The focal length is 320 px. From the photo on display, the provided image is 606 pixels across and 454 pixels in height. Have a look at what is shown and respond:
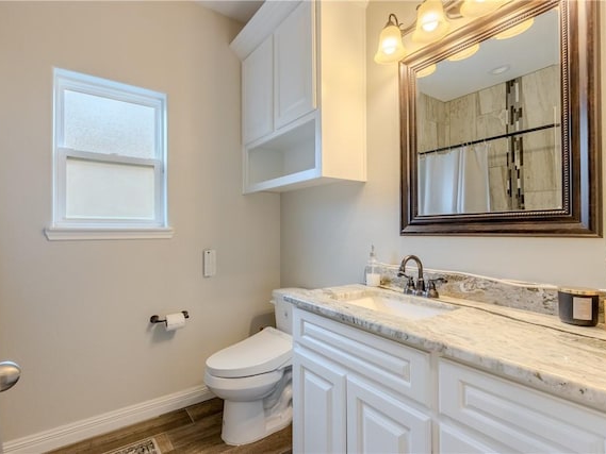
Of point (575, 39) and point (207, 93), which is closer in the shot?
point (575, 39)

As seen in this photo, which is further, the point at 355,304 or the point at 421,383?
the point at 355,304

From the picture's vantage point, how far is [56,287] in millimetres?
1702

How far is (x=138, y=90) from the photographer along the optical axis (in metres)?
1.97

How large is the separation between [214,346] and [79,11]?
2.15 m

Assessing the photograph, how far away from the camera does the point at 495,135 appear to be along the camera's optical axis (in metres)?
1.29

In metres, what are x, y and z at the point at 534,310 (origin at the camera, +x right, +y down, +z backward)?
(0.81, 0.29, -1.15)

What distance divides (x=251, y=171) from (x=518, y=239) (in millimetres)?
1688

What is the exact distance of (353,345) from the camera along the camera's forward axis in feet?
3.75

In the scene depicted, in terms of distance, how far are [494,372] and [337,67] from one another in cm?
151

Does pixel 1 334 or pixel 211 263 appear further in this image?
pixel 211 263

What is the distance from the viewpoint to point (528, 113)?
3.92 ft

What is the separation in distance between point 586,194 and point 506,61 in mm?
585

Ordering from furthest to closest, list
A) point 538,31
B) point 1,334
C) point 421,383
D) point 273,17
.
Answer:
point 273,17
point 1,334
point 538,31
point 421,383

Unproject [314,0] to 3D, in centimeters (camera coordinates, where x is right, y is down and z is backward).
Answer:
(6, -115, -164)

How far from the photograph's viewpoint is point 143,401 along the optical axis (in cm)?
195

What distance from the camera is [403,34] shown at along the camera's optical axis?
5.28 feet

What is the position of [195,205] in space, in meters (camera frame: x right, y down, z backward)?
(-0.71, -0.14, -2.14)

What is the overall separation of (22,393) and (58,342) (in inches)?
10.6

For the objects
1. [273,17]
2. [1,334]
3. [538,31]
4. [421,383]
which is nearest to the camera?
[421,383]

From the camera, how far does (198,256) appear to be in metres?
2.15

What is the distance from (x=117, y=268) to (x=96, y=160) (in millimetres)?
654

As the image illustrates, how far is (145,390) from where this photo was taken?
1.95 m
